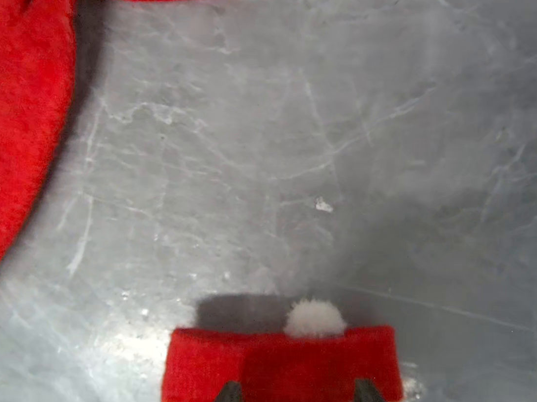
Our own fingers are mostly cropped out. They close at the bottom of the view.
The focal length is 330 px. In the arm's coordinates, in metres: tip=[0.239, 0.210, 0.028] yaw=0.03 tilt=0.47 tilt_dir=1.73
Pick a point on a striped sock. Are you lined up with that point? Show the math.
Striped sock: pixel (281, 357)
Where the gripper would land: (291, 387)
Error right in the picture ≈ -0.003 m
Error up in the picture ≈ 0.009 m
Picture right, in the arm's axes = (cos(yaw), sin(yaw)) = (cos(0.03), sin(0.03)) = (1.000, 0.030)
Picture up, in the arm's axes = (-sin(yaw), cos(yaw)) = (-0.030, 1.000)
Move = error right × picture right + error up × picture up = -0.003 × (1.000, 0.030) + 0.009 × (-0.030, 1.000) = (-0.003, 0.009) m
Target = tip + move = (0.239, 0.210) + (-0.003, 0.009) = (0.236, 0.219) m
Length of the move = √((-0.003)² + 0.009²) = 0.009 m
Lined up (within 0.02 m)? 0.009 < 0.02, so yes
